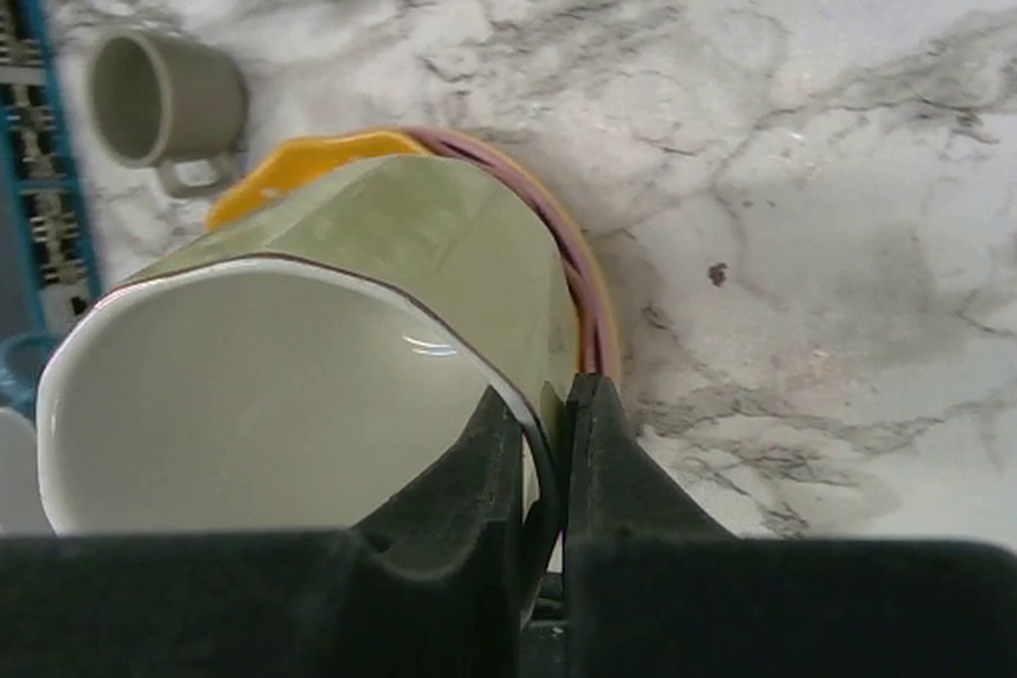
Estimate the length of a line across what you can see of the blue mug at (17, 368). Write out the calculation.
True span ≈ 3.6 cm
Endpoints: (7, 398), (30, 334)
Span in the image = √((30 − 7)² + (398 − 334)²) = 68 px
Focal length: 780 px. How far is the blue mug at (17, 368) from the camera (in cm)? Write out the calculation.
Distance = focal length × true span / span in the image = 780 × 3.6 / 68 = 41.3 cm
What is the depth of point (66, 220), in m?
0.484
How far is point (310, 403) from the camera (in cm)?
16.7
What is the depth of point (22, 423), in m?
0.401
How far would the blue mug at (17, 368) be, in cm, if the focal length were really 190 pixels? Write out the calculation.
Distance = focal length × true span / span in the image = 190 × 3.6 / 68 = 10.1 cm
